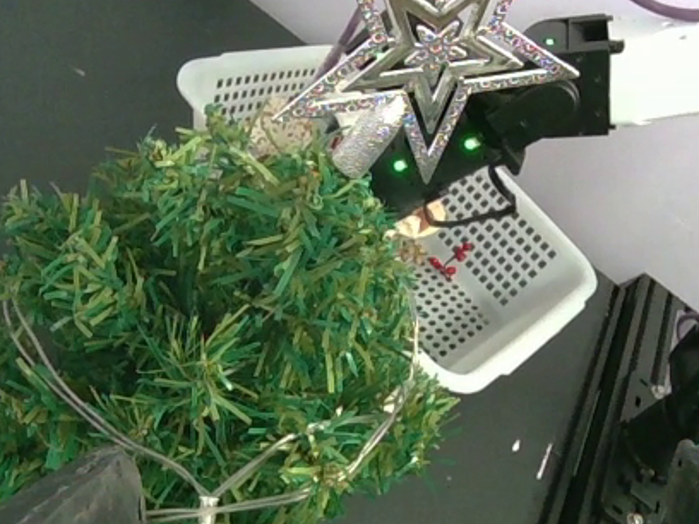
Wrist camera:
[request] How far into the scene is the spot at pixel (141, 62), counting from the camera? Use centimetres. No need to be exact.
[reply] 70cm
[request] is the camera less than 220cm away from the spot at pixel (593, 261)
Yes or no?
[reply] yes
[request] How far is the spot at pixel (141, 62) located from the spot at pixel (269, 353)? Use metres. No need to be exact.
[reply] 0.55m
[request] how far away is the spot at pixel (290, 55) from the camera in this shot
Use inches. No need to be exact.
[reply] 25in
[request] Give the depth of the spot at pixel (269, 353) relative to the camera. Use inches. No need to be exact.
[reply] 9in
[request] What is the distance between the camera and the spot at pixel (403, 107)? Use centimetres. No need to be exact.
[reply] 19cm
